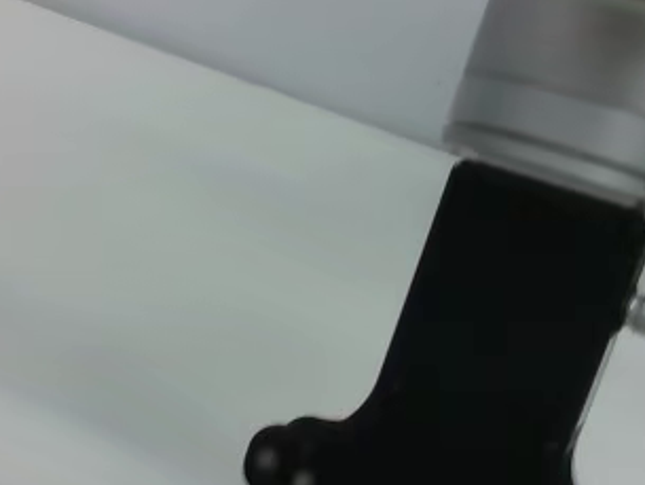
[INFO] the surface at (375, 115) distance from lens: 35.0 inches
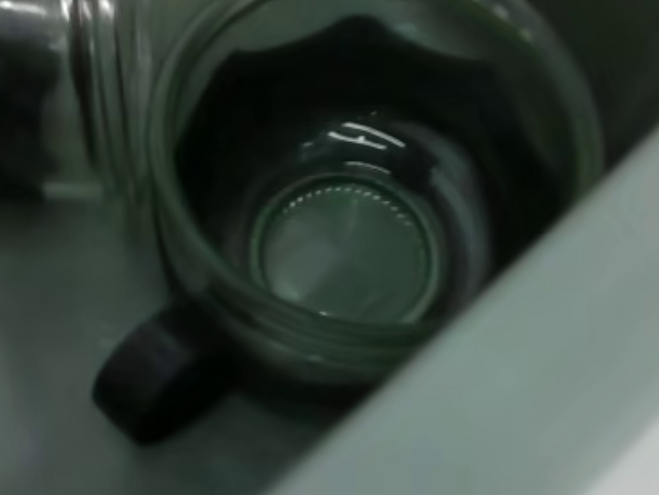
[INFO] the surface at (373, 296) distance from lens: 8.6 inches
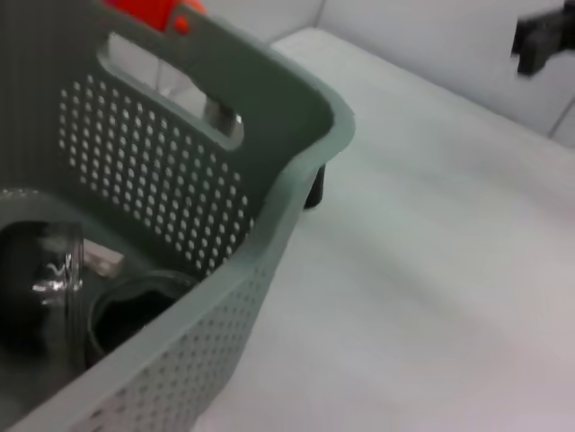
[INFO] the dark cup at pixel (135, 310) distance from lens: 13.2 inches
